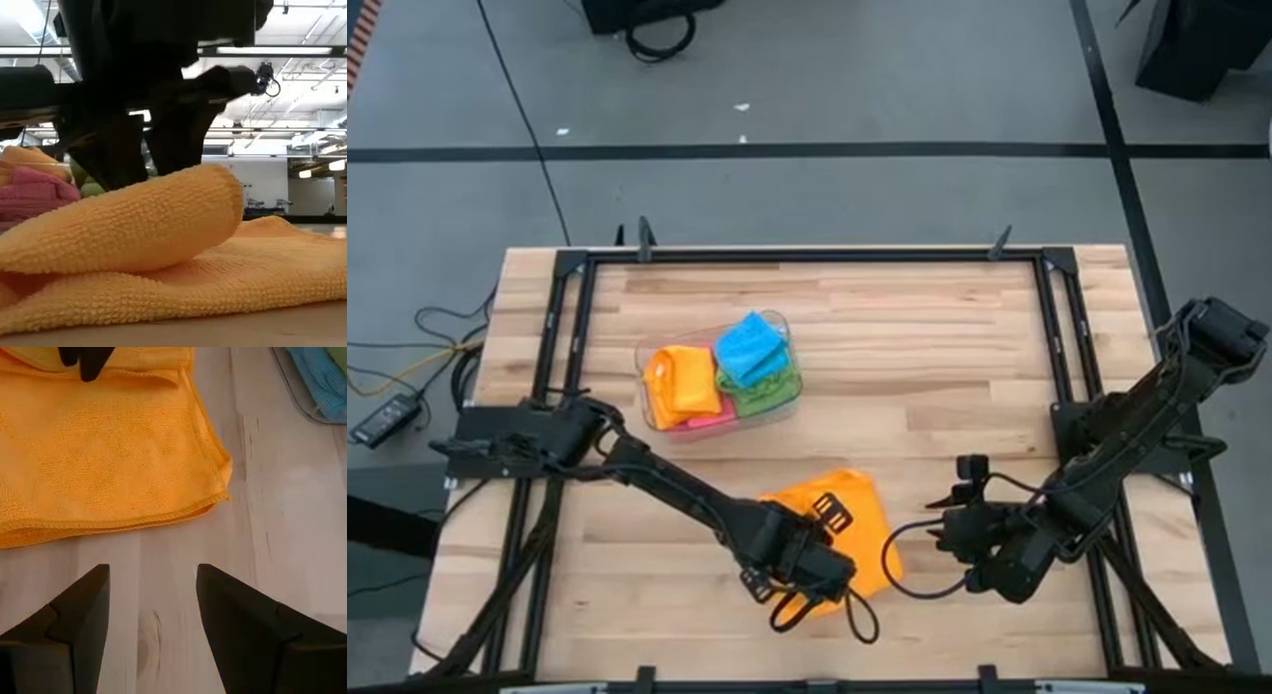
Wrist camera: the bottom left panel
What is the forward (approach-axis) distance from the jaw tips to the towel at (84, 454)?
Still 5.1 inches.
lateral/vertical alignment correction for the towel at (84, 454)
1.7 inches to the left and 0.9 inches up should do it.
